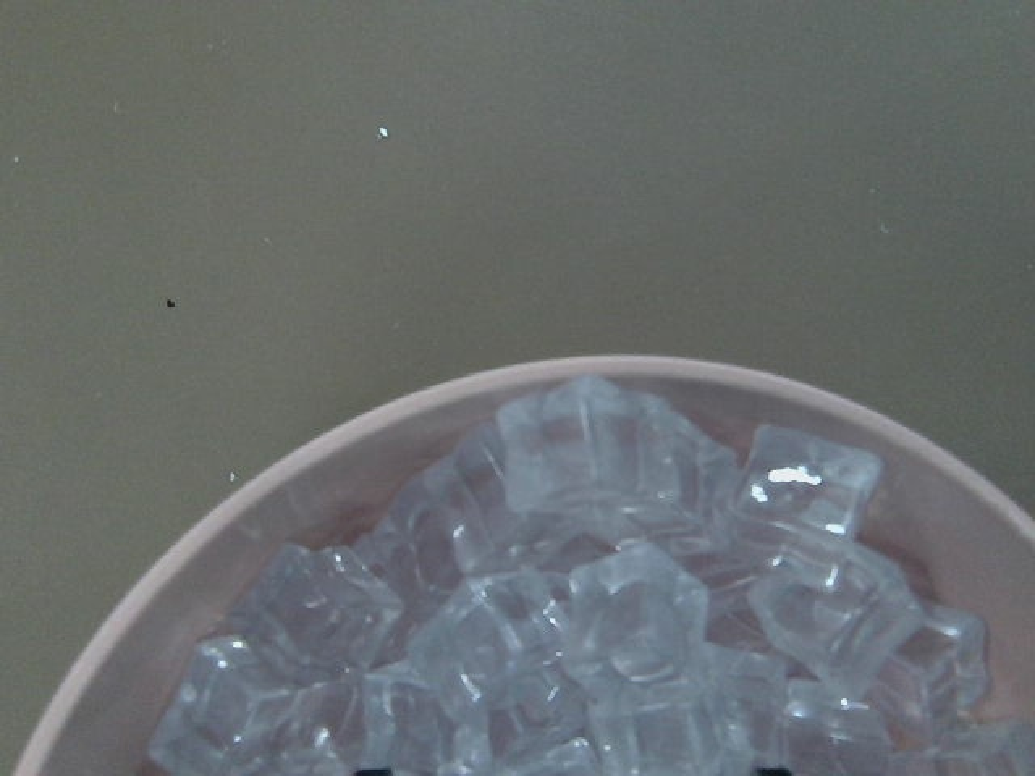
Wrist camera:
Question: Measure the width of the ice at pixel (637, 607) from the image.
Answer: 29 mm.

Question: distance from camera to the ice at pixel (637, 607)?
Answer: 148 mm.

